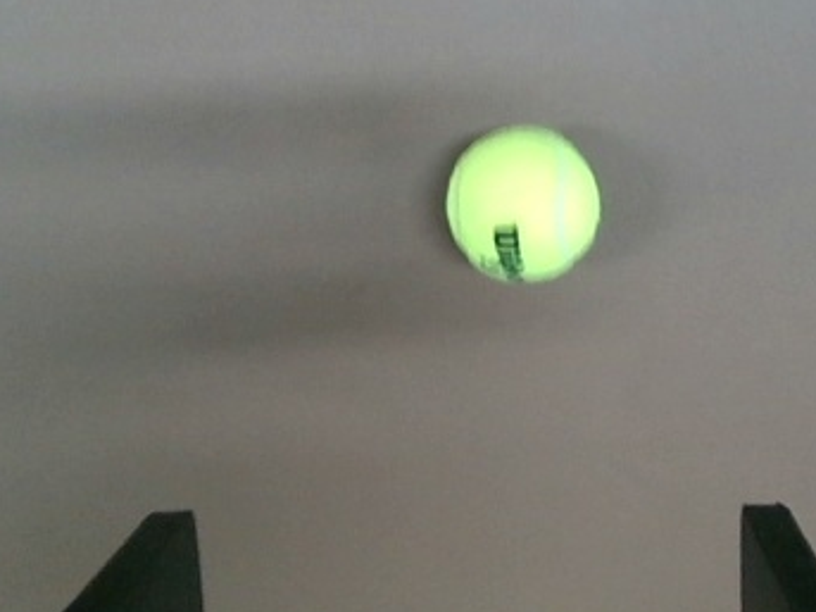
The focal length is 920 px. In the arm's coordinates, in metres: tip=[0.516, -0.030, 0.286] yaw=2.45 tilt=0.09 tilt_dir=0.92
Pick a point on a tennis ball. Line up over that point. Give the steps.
Tennis ball: pixel (522, 196)
Spot straight below the gripper: (497, 218)
Offset right in the picture ≈ 0.010 m
Offset up in the picture ≈ 0.010 m
Picture right, in the arm's axes = (cos(yaw), sin(yaw)) = (cos(2.45), sin(2.45)) = (-0.770, 0.638)
Picture up, in the arm's axes = (-sin(yaw), cos(yaw)) = (-0.638, -0.770)
Move = offset right * picture right + offset up * picture up = 0.010 * (-0.770, 0.638) + 0.010 * (-0.638, -0.770) = (-0.014, -0.001) m
New position = tip + move = (0.516, -0.030) + (-0.014, -0.001) = (0.502, -0.031) m
Length of the move = sqrt((-0.014)^2 + (-0.001)^2) = 0.014 m
Lined up before the move (within 0.02 m)? 0.014 < 0.02, so yes
